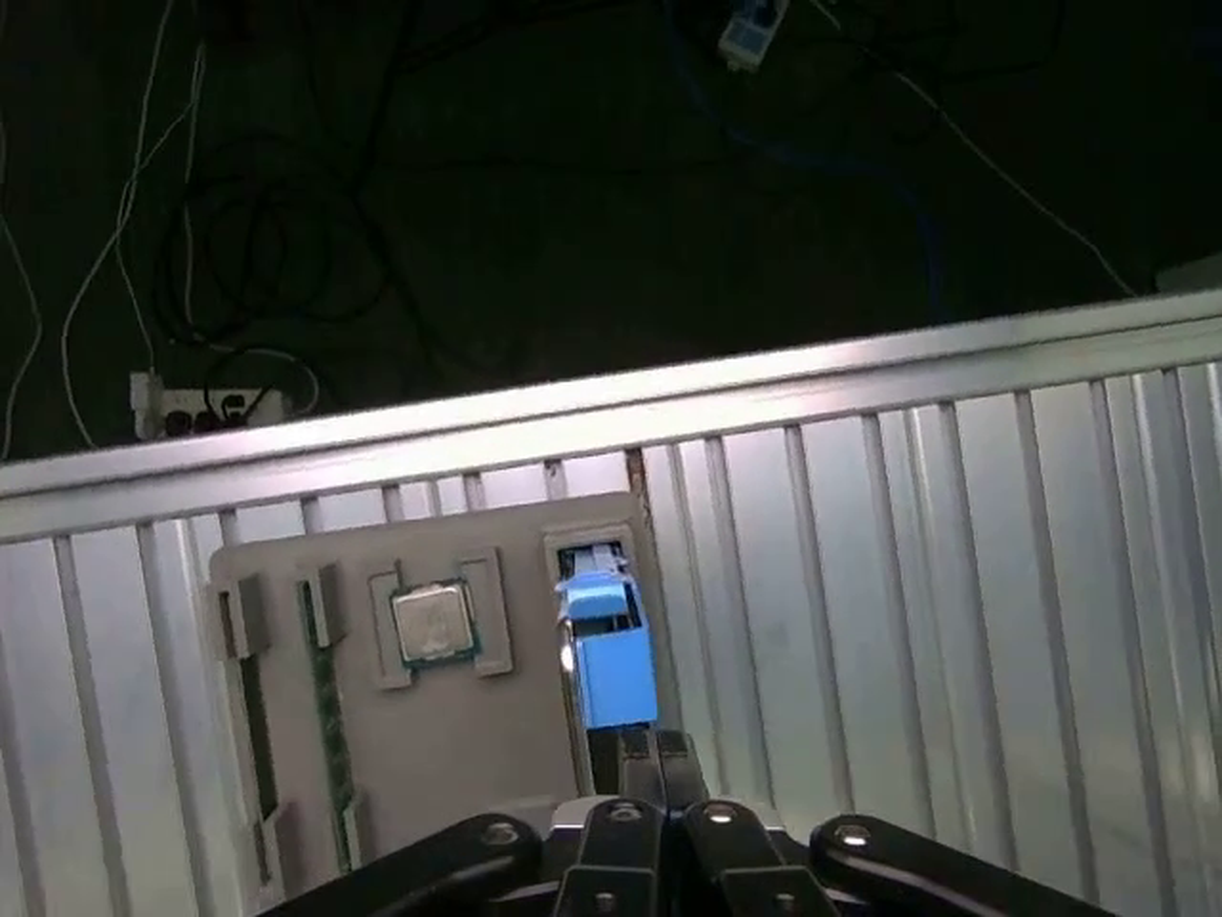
Q: Estimate how far from the lens the grey fixture plate is. Measure in cm. Answer in JSON.
A: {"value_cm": 36.1}
Q: Estimate how far from the lens the square chip is. Measure in cm. Answer in JSON.
A: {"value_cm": 34.8}
Q: Estimate how far from the lens the disk is. Measure in cm. Answer in JSON.
A: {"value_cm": 21.3}
